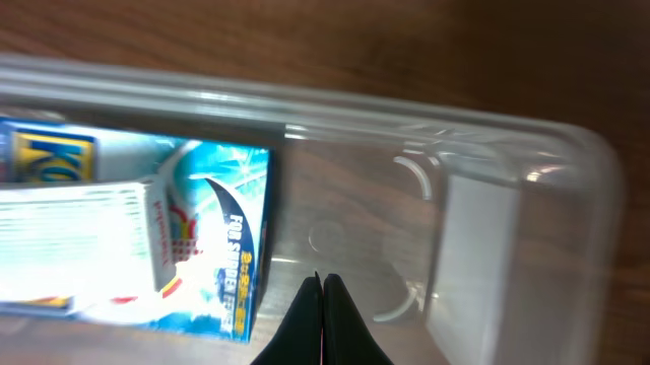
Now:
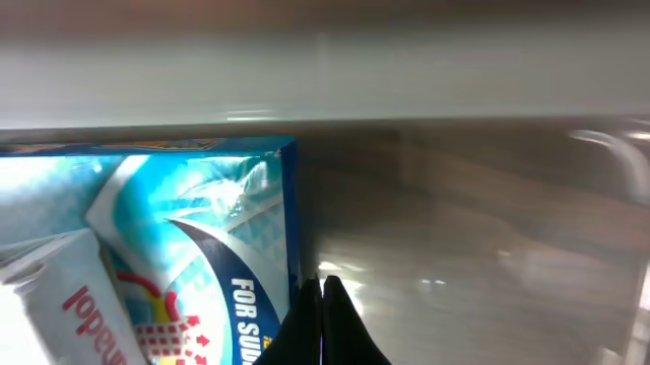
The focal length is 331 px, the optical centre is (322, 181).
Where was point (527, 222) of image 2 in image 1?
[371, 207]
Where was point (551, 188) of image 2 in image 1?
[384, 188]
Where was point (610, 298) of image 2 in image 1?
[417, 259]
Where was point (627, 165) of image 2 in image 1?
[423, 179]
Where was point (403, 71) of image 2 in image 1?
[307, 112]
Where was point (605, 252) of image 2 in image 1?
[414, 230]
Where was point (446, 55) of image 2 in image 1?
[330, 107]
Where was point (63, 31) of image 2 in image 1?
[111, 61]
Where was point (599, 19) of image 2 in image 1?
[407, 101]
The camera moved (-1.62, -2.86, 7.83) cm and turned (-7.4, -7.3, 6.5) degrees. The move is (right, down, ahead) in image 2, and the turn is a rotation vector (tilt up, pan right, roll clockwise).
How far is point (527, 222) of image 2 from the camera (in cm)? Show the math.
Same point in image 1: (371, 207)
Lens distortion: small
Corrected for the turn = (371, 207) rotated by (7.4, 7.3, -6.5) degrees = (415, 156)
Shift in x = 415 - 527 = -112 px
Pixels from centre = 415 - 322 = 93 px
Depth = (focal length · move right - pixels from centre · move ahead) / shift = (331 · (-1.62) - 93 · 7.83) / (-112) = (-536.22 - 728.19) / (-112) = -1264.41 / (-112) = 11.3 cm
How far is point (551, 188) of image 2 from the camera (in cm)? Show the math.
Same point in image 1: (384, 188)
Lens distortion: small
Corrected for the turn = (384, 188) rotated by (7.4, 7.3, -6.5) degrees = (427, 135)
Shift in x = 427 - 551 = -124 px
Pixels from centre = 427 - 322 = 105 px
Depth = (focal length · move right - pixels from centre · move ahead) / shift = (331 · (-1.62) - 105 · 7.83) / (-124) = (-536.22 - 822.15) / (-124) = -1358.37 / (-124) = 11.0 cm
